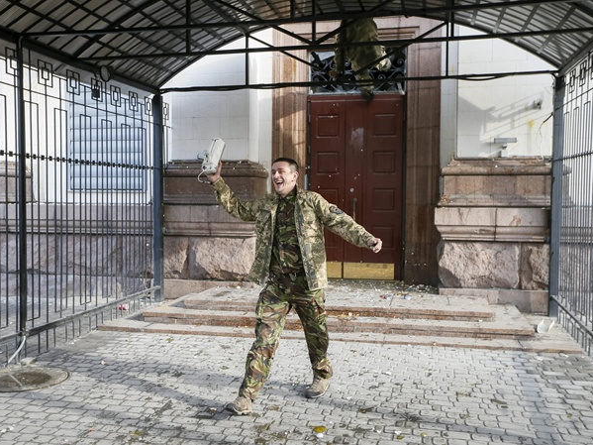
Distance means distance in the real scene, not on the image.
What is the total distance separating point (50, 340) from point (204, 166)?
3.80 m

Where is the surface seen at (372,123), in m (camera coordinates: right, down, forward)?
(1.29, -1.68, 10.55)

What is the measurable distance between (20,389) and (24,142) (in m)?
2.59

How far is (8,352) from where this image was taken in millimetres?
6766

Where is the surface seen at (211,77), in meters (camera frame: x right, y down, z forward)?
(-1.40, -2.38, 10.20)

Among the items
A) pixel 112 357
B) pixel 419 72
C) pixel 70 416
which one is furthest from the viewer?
pixel 419 72

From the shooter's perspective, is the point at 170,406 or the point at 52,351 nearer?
the point at 170,406

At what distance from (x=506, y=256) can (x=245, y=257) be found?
3.92 metres

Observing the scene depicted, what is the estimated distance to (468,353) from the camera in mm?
6954

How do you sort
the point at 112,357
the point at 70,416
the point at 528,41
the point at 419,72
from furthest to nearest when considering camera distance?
the point at 419,72, the point at 528,41, the point at 112,357, the point at 70,416

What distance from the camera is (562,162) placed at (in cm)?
859

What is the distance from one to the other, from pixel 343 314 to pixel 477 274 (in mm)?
2356

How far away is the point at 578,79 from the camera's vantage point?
784 cm

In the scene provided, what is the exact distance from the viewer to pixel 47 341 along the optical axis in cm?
694

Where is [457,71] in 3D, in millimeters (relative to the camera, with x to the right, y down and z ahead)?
(2458, -2293, 9515)

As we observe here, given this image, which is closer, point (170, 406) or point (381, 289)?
point (170, 406)

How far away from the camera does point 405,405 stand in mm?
5207

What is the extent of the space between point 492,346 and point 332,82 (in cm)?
367

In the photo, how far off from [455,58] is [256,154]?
351 cm

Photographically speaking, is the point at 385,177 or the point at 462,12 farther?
the point at 385,177

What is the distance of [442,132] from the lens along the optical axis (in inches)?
395

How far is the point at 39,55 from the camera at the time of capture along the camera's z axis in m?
7.32

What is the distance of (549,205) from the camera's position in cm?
895
